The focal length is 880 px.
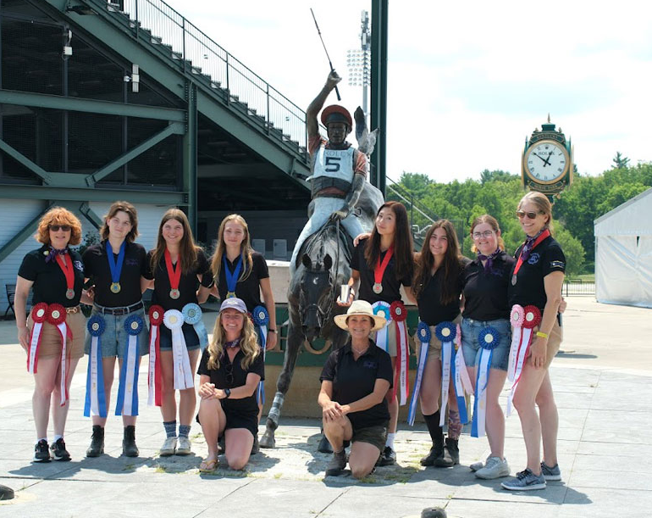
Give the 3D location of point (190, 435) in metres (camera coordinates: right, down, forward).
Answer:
(-1.22, 1.58, 7.88)

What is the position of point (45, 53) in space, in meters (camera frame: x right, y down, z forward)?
(-6.99, -5.10, 21.90)

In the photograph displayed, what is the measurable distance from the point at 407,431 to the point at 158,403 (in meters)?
2.46

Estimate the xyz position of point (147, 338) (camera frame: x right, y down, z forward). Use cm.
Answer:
(-145, 65, 714)

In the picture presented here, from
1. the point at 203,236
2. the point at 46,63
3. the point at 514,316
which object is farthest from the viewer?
the point at 203,236

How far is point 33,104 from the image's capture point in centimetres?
2140

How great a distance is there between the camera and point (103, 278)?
6.96 meters

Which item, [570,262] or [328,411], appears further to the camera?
[570,262]

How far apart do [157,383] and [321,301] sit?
1.46 meters

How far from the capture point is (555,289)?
18.9 feet

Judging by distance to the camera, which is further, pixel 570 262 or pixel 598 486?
pixel 570 262

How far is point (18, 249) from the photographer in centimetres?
2184

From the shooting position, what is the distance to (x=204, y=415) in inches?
255

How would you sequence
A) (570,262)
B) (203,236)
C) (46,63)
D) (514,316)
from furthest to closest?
1. (570,262)
2. (203,236)
3. (46,63)
4. (514,316)

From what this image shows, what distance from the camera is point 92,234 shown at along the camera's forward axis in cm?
2259

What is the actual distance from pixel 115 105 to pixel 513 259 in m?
18.2

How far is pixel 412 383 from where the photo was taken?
8607mm

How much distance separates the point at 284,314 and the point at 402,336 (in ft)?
7.14

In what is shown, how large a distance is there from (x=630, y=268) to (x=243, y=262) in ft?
78.9

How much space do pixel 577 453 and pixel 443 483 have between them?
1.49 m

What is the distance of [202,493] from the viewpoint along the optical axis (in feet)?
19.2

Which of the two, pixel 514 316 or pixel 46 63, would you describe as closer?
pixel 514 316

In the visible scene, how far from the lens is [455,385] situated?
262 inches
